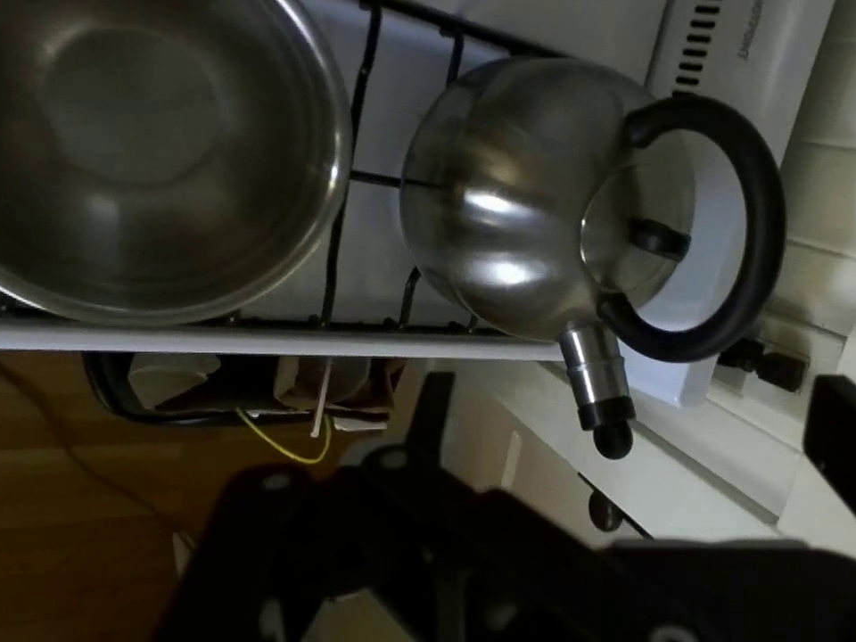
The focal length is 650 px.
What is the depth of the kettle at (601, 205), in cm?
38.4
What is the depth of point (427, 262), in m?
0.43
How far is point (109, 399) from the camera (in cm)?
79.7
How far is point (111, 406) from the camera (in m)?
0.80
